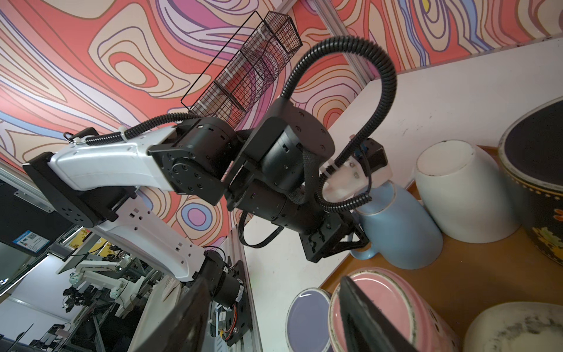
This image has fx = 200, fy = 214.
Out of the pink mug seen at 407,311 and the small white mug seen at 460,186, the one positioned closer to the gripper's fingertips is the pink mug.
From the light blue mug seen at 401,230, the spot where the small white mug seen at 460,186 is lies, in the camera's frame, 0.037 m right, 0.051 m up and 0.034 m back.
